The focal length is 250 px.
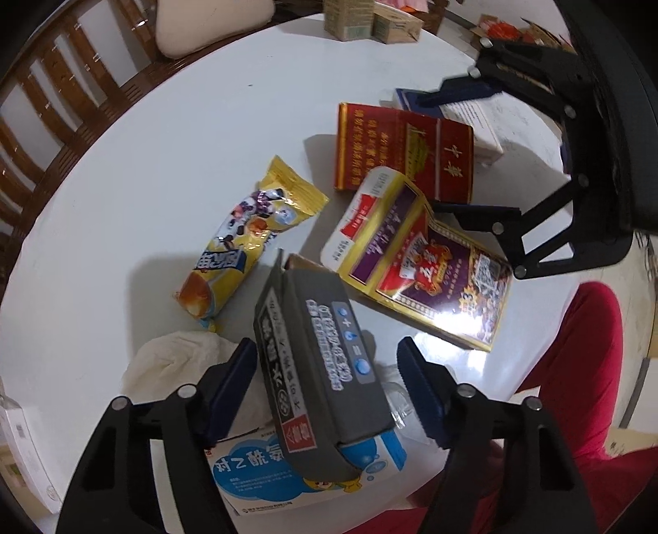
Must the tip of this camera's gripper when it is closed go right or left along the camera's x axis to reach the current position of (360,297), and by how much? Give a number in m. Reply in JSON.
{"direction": "right", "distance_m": 0.020}

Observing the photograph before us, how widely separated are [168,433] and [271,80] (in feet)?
0.868

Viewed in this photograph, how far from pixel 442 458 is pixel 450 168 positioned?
0.639 ft

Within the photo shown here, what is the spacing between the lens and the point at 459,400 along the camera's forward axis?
0.067 m

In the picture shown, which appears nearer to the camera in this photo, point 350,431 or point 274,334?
point 350,431

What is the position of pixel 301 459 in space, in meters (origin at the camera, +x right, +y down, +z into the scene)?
(-0.010, 0.070, 0.078)

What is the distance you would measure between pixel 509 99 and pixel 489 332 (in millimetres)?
289

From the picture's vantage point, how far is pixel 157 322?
0.142 metres

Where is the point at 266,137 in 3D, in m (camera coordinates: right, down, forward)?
(-0.045, -0.105, 0.167)

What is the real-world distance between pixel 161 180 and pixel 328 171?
0.443ft

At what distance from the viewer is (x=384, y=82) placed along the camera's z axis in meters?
0.181

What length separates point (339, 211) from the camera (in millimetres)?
156

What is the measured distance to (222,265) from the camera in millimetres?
125

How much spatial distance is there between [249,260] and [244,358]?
0.198 ft

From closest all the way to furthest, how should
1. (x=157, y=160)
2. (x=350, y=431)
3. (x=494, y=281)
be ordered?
1. (x=350, y=431)
2. (x=494, y=281)
3. (x=157, y=160)

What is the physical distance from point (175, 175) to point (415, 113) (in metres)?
0.177

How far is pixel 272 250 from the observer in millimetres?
151

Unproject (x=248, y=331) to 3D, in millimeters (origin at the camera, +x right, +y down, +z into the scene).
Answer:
(-46, 33, 142)

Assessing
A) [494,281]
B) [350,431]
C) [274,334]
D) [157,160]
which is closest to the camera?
[350,431]

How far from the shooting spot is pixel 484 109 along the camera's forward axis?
18.0 centimetres

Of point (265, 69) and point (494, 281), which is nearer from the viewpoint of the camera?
point (494, 281)

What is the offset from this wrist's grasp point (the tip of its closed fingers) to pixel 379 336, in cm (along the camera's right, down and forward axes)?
(3.1, 0.0, 1.2)

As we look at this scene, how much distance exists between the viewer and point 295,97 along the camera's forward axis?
0.576 feet

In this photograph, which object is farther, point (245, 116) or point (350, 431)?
point (245, 116)

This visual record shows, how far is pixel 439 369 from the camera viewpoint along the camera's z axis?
0.281ft

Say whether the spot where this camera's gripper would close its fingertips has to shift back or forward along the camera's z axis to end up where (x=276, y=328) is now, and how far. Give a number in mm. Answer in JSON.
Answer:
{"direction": "back", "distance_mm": 30}

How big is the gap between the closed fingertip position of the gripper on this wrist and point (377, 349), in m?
0.033
